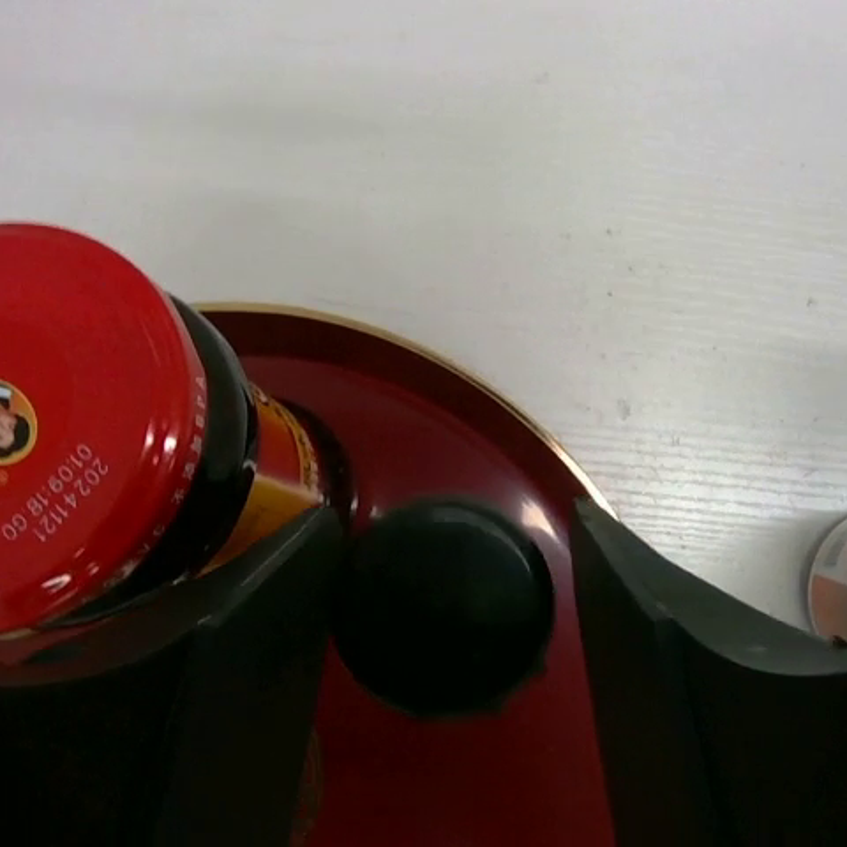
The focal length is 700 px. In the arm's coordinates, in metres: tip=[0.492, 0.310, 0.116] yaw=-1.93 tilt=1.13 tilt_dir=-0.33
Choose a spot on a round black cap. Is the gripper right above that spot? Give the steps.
Round black cap: pixel (447, 609)
Where the gripper would land: (452, 519)
Gap right in the picture ≈ 0.001 m
Gap up in the picture ≈ -0.019 m
Picture right, in the arm's axes = (cos(yaw), sin(yaw)) = (cos(-1.93), sin(-1.93)) = (-0.352, -0.936)
Picture up, in the arm's axes = (-sin(yaw), cos(yaw)) = (0.936, -0.352)
Move = gap right · picture right + gap up · picture up = 0.001 · (-0.352, -0.936) + (-0.019) · (0.936, -0.352) = (-0.018, 0.006) m
Target = tip + move = (0.492, 0.310) + (-0.018, 0.006) = (0.474, 0.316) m
Length of the move = √((-0.018)² + 0.006²) = 0.019 m
Lined up (within 0.02 m)? 0.019 < 0.02, so yes
